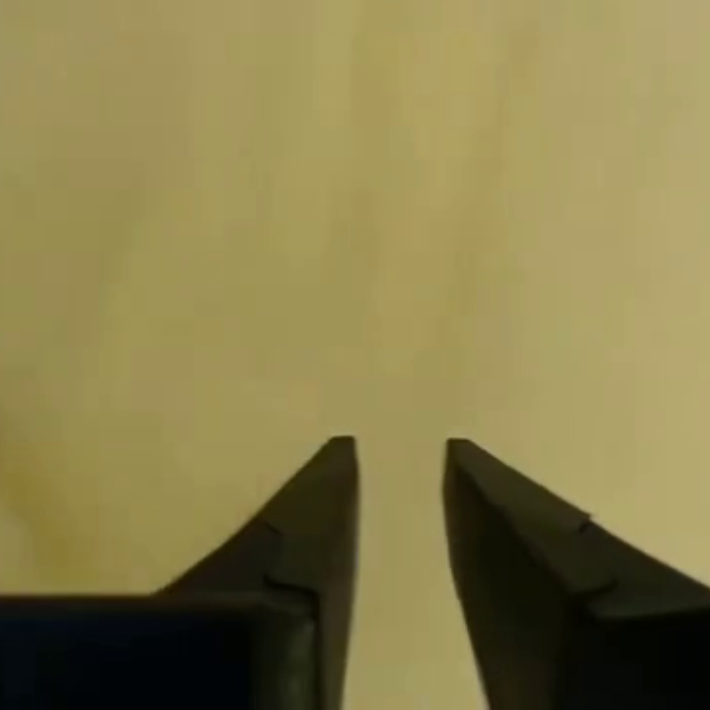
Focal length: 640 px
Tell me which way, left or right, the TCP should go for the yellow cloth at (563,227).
right

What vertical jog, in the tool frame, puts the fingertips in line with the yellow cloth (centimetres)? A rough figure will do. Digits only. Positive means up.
+3

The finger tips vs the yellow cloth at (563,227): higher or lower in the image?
lower

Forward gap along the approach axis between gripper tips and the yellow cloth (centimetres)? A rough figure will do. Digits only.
6

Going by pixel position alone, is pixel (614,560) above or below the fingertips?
below

